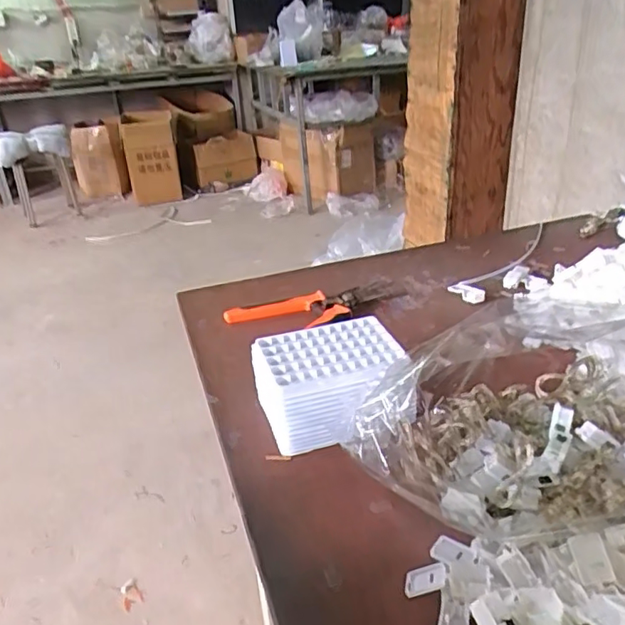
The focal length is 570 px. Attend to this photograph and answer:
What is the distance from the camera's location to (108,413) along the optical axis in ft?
6.03

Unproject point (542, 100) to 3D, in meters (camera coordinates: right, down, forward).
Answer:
(0.523, -0.483, 1.298)

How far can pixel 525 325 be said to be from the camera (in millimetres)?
657

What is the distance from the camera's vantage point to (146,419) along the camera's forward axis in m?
1.80

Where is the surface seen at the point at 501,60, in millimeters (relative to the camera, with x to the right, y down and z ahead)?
(447, -595, 1350)

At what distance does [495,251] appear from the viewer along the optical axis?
876 mm

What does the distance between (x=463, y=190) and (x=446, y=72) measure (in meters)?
0.29

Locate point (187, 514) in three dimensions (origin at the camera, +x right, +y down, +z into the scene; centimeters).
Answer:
(-30.6, 49.5, 139.9)

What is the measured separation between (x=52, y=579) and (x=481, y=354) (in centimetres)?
101.2

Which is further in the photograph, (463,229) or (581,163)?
(463,229)

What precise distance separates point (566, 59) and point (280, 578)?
3.978ft

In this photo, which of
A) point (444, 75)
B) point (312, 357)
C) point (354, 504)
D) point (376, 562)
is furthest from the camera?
point (444, 75)

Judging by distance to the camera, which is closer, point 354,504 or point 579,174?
point 354,504

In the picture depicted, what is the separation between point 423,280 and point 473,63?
0.78 metres

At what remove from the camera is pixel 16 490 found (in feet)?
4.99

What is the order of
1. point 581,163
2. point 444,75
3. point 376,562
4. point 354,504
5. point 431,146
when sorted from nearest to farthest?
1. point 376,562
2. point 354,504
3. point 581,163
4. point 444,75
5. point 431,146

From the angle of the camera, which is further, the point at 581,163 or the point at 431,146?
the point at 431,146

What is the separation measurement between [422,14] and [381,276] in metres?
0.78

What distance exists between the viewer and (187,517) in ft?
4.57

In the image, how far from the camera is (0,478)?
5.134ft

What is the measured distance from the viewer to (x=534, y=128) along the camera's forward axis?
1.35m

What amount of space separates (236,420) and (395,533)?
19.3cm

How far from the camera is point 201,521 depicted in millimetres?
1383
